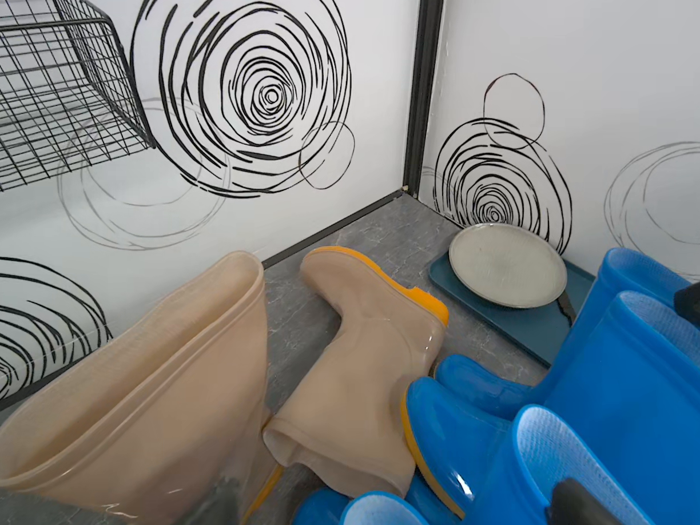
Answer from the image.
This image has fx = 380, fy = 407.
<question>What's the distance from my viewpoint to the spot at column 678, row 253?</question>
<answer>20.1 inches</answer>
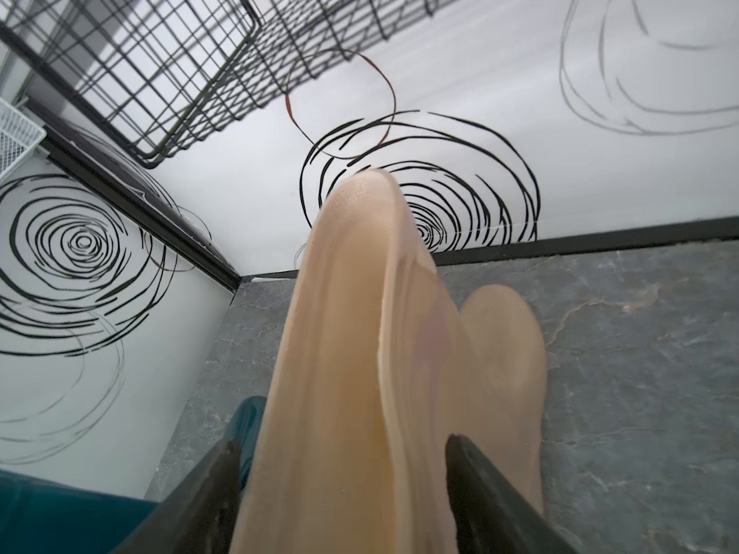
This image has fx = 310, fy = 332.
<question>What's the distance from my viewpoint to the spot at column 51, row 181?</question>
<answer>16.7 inches</answer>
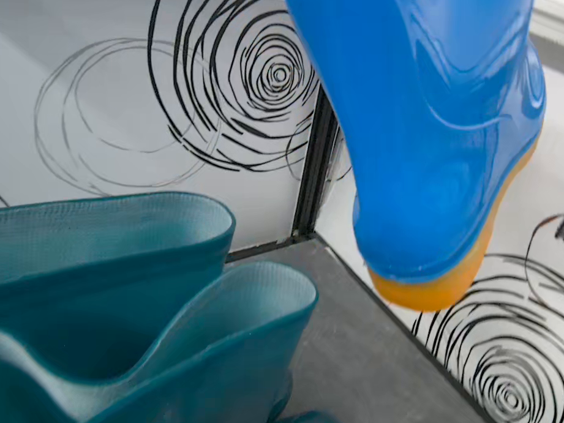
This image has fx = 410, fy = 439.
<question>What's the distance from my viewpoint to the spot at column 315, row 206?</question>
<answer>29.2 inches</answer>
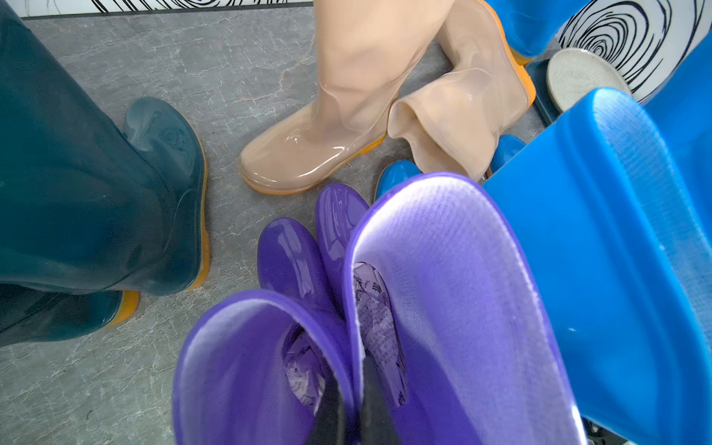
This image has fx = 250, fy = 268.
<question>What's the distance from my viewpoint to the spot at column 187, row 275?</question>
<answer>10.9 inches</answer>
